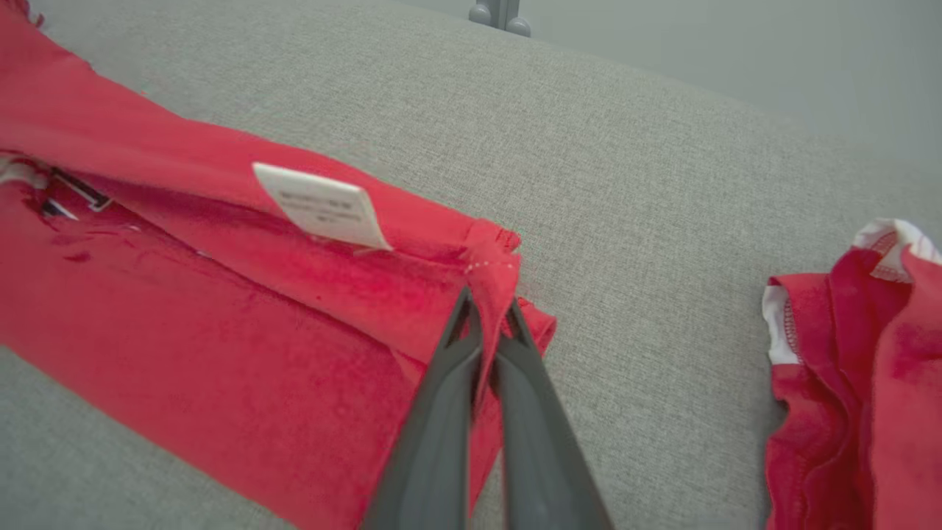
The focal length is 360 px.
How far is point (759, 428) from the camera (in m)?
0.154
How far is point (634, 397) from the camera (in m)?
0.158
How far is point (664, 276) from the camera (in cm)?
18.9
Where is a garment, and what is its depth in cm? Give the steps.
Pixel: (240, 332)
Opposite edges: (129, 426), (264, 140)
Apparent size = √((264 − 129)² + (426 − 140)²) = 316 px
Real size ≈ 15.0 cm
Distance = focal length × real size / apparent size = 360 × 15.0 / 316 = 17.1 cm
